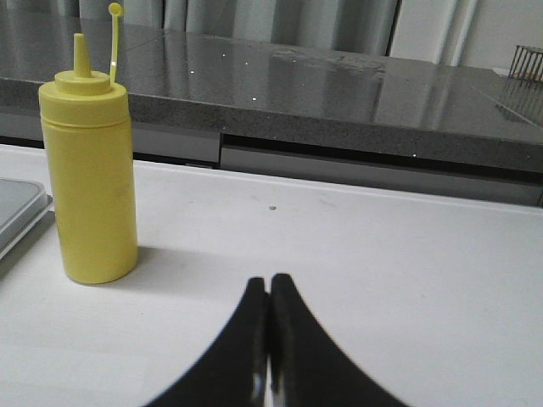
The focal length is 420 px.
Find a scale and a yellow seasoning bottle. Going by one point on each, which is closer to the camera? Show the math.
Scale: pixel (25, 201), depth ≈ 40.0 cm
Yellow seasoning bottle: pixel (83, 106), depth ≈ 28.8 cm
Depths: 28.8 < 40.0
Closer: yellow seasoning bottle
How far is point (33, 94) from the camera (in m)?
0.547
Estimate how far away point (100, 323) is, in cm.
32.2
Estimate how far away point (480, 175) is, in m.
0.591
